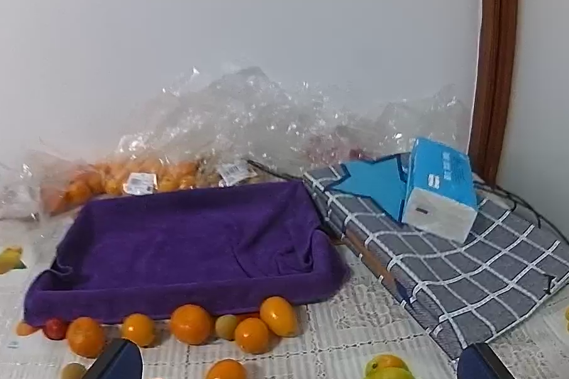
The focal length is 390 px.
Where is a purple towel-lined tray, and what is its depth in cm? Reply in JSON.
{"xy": [223, 251], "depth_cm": 46.9}
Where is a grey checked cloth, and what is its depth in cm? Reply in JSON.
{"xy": [471, 290], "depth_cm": 38.0}
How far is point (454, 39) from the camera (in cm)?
62.2
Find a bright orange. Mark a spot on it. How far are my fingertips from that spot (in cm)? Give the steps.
Where the fingertips would meet: at (302, 341), depth ≈ 12.9 cm
Bright orange: at (188, 322), depth ≈ 34.8 cm
Forward = object depth - fingertip depth = 34.8 - 12.9 = 21.9 cm
Right of the fingertips ≈ -10.5 cm
Down from the fingertips ≈ 4.6 cm
Total distance = √(forward² + right² + down²) = √(21.9² + (-10.5)² + 4.6²) = 24.7 cm
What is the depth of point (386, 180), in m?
0.543
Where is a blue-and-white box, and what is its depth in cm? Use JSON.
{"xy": [440, 205], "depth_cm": 44.0}
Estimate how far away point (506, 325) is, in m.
0.335
